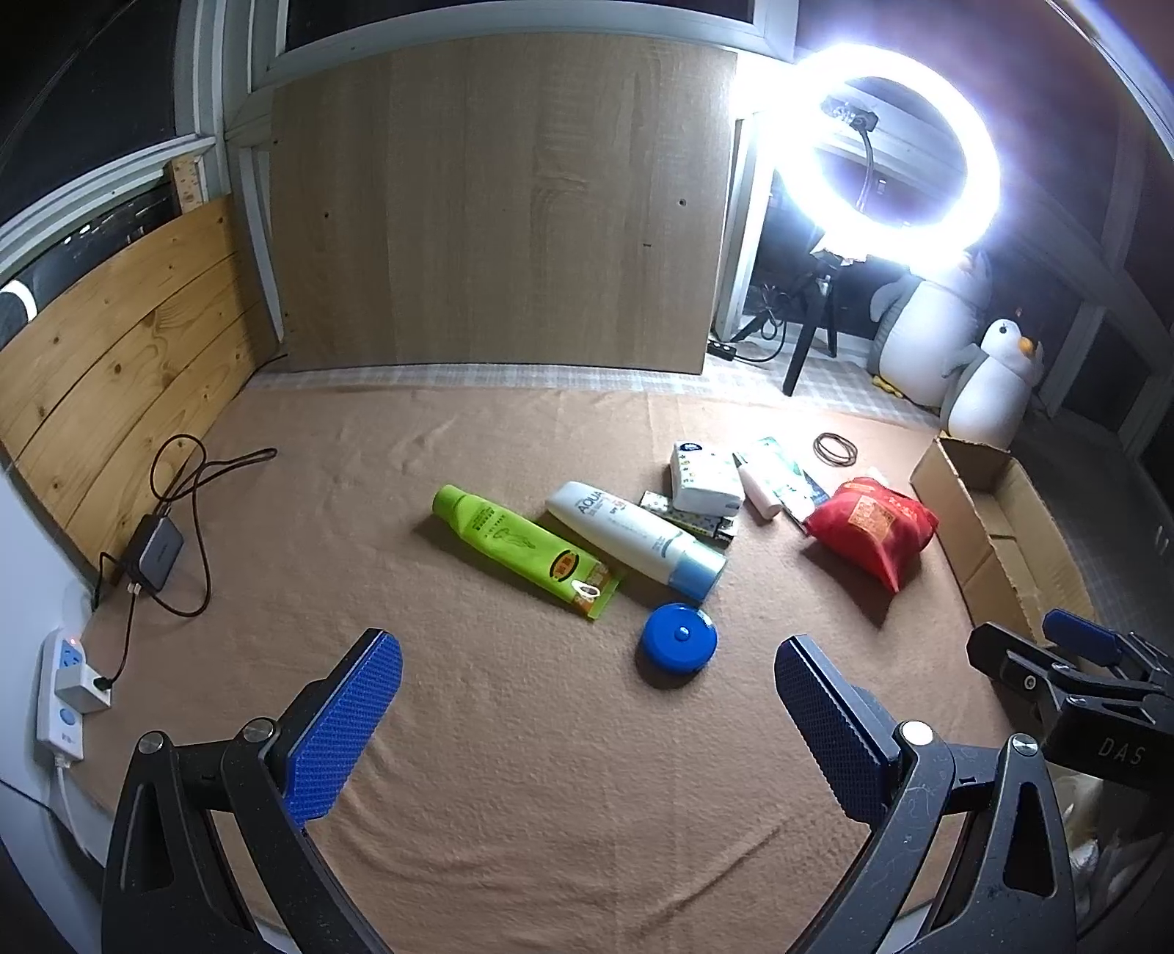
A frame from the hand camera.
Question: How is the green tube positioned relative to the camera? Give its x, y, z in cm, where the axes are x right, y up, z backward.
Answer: -6.1, -2.7, -33.2

